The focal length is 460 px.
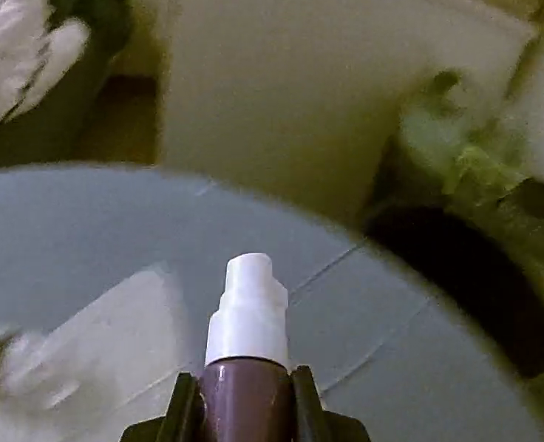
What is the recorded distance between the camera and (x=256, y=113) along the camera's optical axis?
68.1 cm

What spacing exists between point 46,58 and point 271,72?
1.815ft

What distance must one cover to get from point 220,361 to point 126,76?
1.816 metres

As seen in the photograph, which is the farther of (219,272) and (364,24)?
(364,24)

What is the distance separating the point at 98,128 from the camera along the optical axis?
1376 millimetres

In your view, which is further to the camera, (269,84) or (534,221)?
(269,84)

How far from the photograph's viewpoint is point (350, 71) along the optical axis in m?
0.654

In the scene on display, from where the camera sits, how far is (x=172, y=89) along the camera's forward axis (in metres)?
0.641

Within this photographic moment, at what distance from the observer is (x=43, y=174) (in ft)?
1.053

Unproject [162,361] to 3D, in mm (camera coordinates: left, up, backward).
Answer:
(57, -73, -224)

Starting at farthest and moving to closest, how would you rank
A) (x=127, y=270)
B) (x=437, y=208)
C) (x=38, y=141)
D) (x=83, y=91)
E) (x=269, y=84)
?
(x=83, y=91) → (x=38, y=141) → (x=269, y=84) → (x=437, y=208) → (x=127, y=270)

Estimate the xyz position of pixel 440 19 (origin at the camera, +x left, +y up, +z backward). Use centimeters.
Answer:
(-25.7, 31.0, -61.2)

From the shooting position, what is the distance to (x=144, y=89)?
1704mm

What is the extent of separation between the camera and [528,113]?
676 mm

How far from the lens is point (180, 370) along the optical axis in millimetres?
223

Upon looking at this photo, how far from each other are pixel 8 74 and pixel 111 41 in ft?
2.292

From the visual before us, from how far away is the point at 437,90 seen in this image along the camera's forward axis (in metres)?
0.646

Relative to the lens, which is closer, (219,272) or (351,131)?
(219,272)

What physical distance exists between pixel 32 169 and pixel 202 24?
360 millimetres

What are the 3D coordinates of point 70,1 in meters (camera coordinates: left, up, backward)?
(0.573, 0.664, -1.138)

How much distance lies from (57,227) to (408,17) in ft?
1.855

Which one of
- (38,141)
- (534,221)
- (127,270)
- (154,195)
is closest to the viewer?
(534,221)

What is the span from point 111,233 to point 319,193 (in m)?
0.534
